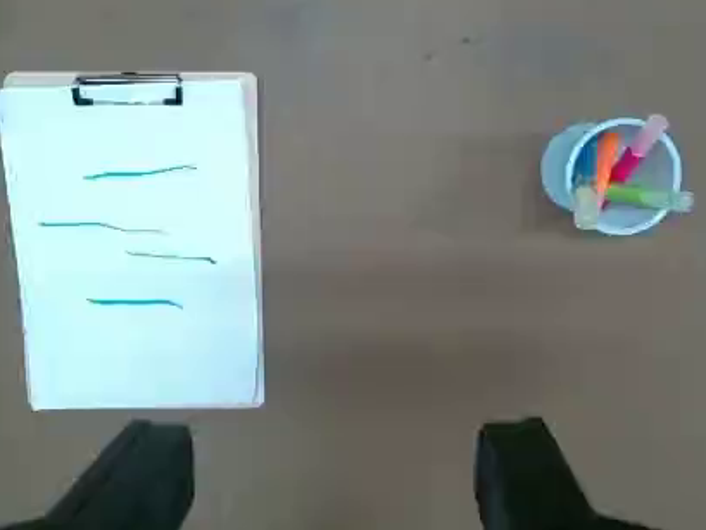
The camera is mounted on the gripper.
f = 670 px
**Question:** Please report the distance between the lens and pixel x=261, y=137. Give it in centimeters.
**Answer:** 59.2

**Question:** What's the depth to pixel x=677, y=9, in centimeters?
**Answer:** 56.1

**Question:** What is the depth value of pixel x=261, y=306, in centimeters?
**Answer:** 62.4

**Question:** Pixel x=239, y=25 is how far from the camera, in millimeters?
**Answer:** 573

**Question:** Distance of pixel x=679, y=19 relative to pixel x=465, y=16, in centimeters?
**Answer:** 19.1

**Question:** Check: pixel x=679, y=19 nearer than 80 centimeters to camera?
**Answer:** Yes.

